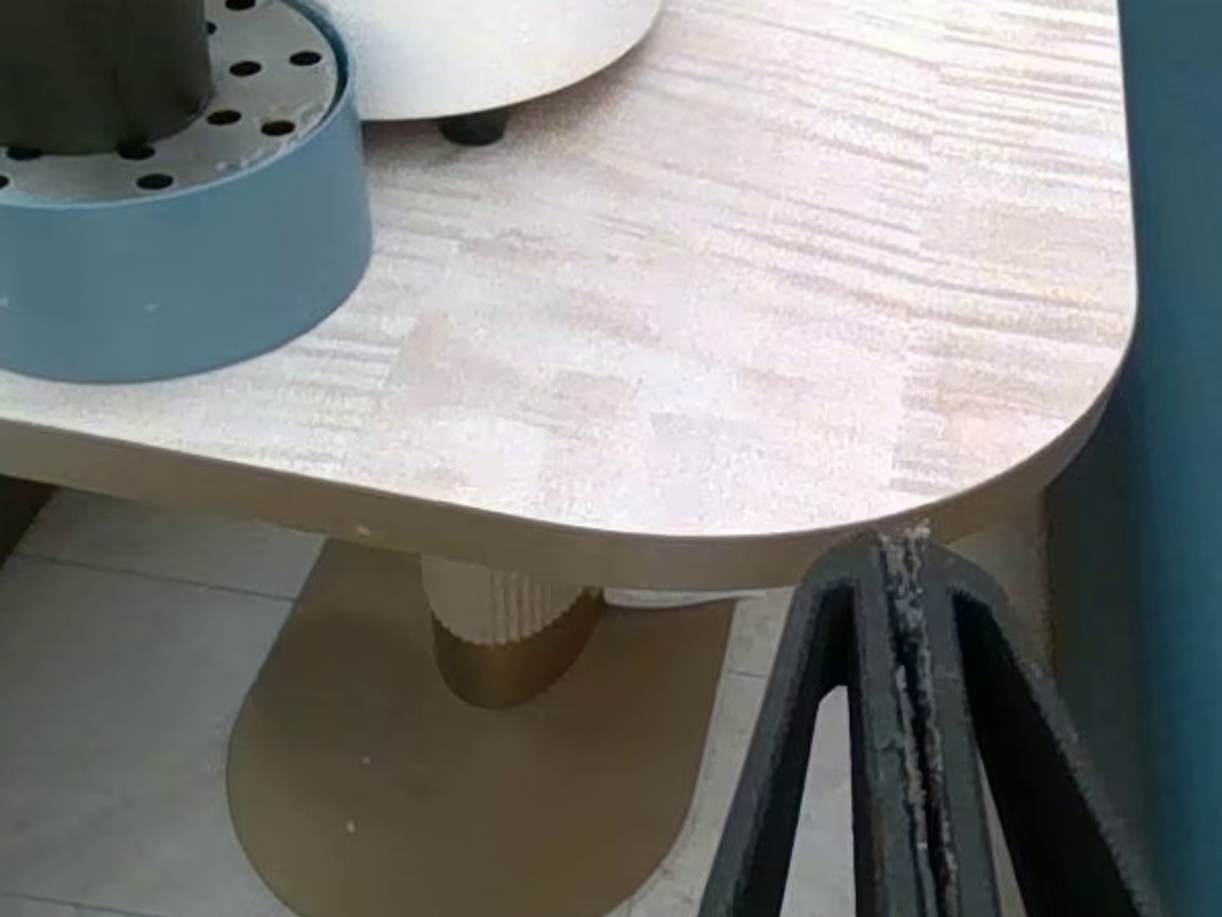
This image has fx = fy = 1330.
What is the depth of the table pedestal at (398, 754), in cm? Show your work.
True span ≈ 36.1 cm
Opposite edges: (237, 730), (690, 800)
Span in pixels = √((690 − 237)² + (800 − 730)²) = 458 px
Depth = focal length × true span / span in pixels = 1330 × 36.1 / 458 = 104.8 cm
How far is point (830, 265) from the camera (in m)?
0.375
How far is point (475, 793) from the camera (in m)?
1.017
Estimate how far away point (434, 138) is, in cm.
40.6
